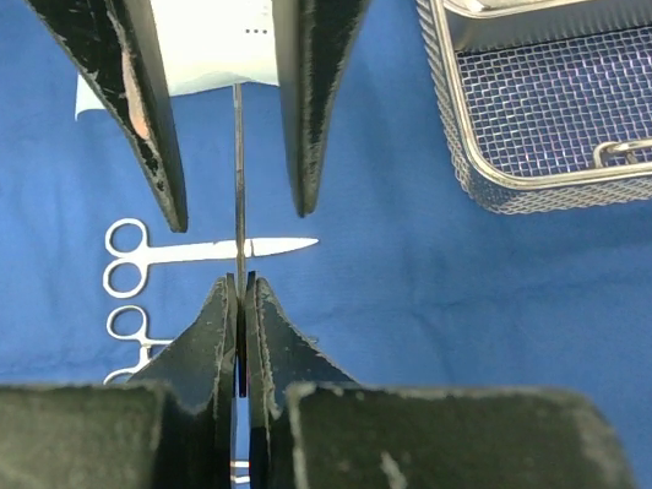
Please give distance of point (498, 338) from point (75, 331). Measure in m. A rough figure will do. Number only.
0.25

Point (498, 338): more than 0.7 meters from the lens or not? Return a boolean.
false

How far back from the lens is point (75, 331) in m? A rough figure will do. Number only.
0.31

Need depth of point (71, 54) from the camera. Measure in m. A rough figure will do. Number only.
0.10

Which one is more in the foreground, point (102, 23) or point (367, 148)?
point (102, 23)

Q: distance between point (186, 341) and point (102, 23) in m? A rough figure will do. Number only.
0.06

